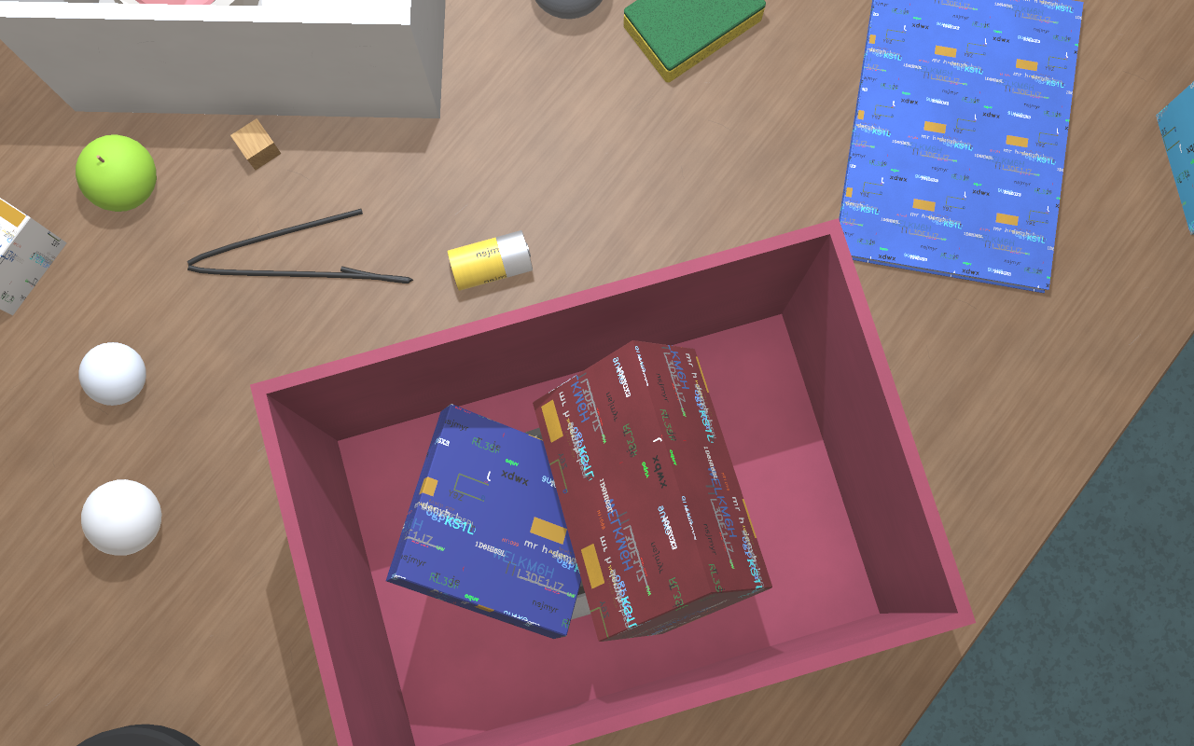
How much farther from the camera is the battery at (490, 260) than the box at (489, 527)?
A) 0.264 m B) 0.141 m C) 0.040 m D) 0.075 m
B) 0.141 m

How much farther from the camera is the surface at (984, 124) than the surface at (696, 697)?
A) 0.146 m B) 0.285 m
B) 0.285 m

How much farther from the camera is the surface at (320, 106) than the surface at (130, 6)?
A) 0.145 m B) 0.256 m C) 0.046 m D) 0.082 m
A) 0.145 m

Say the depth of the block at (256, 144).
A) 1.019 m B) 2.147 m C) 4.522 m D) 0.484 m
A) 1.019 m

